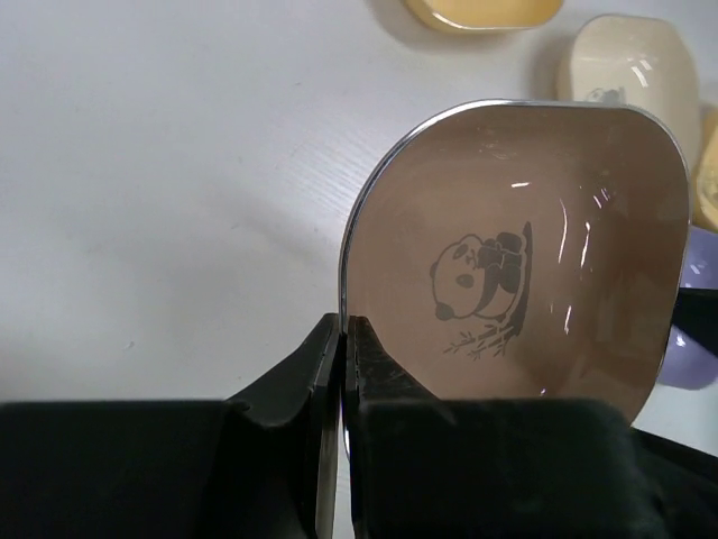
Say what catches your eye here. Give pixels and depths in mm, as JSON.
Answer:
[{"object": "brown plate", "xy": [527, 258], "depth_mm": 183}]

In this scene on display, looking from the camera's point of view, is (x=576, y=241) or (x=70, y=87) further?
(x=70, y=87)

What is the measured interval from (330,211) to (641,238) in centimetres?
19.5

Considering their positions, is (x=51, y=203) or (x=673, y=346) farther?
(x=673, y=346)

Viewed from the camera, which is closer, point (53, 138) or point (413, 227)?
point (413, 227)

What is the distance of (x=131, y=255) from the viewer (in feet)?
0.897

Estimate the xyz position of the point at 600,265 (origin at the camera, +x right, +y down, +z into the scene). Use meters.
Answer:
(0.104, -0.004, 0.191)

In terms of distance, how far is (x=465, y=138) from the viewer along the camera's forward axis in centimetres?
15.3

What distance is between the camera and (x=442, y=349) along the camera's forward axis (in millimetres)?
179

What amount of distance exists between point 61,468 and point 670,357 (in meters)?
0.510

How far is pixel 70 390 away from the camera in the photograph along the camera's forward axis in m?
0.264

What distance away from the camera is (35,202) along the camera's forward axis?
25.7cm

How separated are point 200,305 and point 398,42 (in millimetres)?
240

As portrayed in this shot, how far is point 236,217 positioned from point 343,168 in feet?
0.275

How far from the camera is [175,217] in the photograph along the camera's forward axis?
0.281 meters

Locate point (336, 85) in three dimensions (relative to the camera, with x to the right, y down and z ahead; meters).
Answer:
(-0.019, -0.136, 0.313)

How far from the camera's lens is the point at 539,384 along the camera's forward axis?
19.9 cm

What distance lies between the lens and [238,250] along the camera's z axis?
29.4 cm
